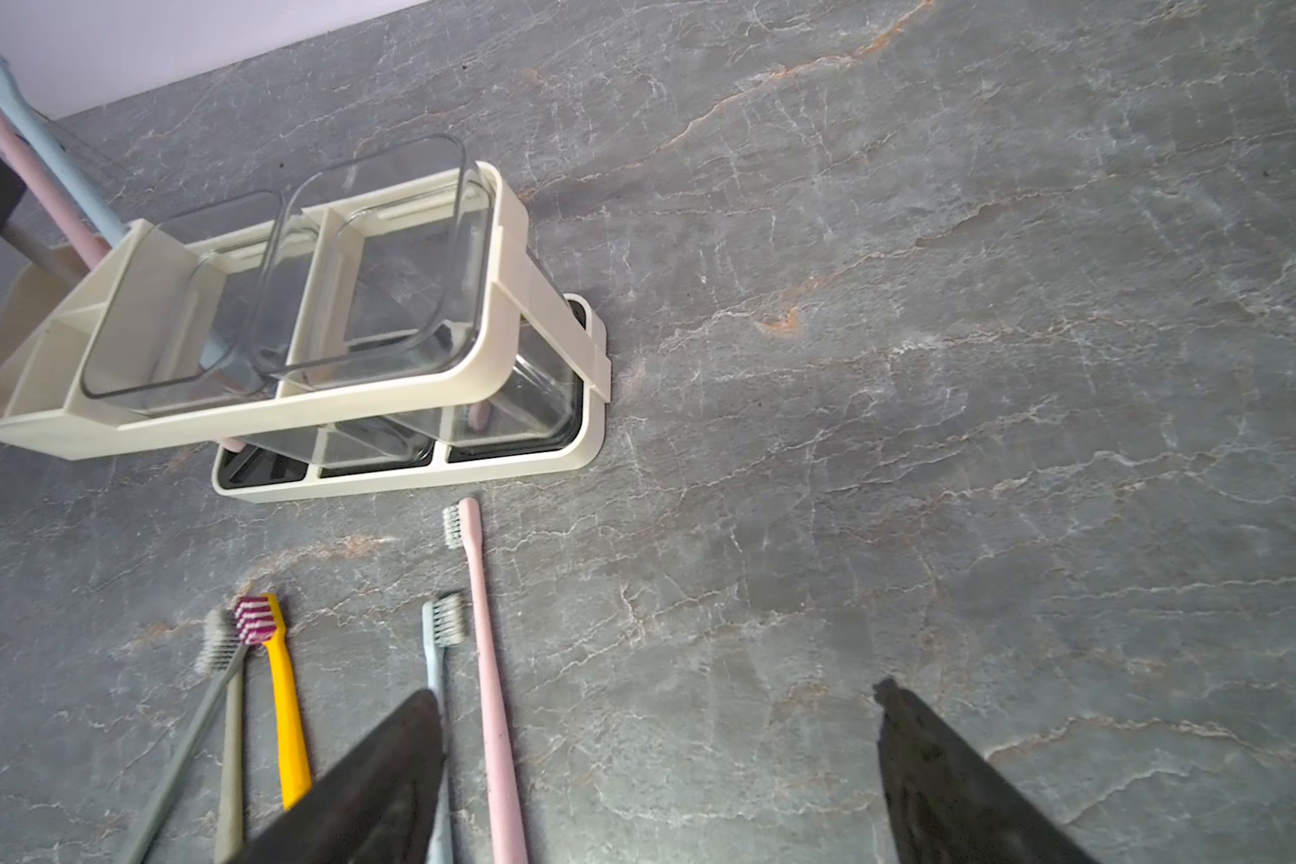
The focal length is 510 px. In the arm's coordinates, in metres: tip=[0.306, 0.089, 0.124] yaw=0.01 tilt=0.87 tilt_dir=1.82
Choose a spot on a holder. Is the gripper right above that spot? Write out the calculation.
Holder: at (505, 230)
Where the gripper would land: (738, 684)
Offset right in the image ~ -0.059 m
Offset up in the image ~ 0.136 m
Image right, in the arm's axes = (cos(yaw), sin(yaw)) = (cos(0.01), sin(0.01)) = (1.000, 0.010)
Image up, in the arm's axes = (-sin(yaw), cos(yaw)) = (-0.010, 1.000)
Move = offset right * image right + offset up * image up = -0.059 * (1.000, 0.010) + 0.136 * (-0.010, 1.000) = (-0.060, 0.135) m
New position = tip + move = (0.306, 0.089) + (-0.060, 0.135) = (0.246, 0.224) m
Length of the move = sqrt((-0.060)**2 + 0.135**2) = 0.148 m
Lined up (within 0.02 m)? 0.148 >= 0.02, so no
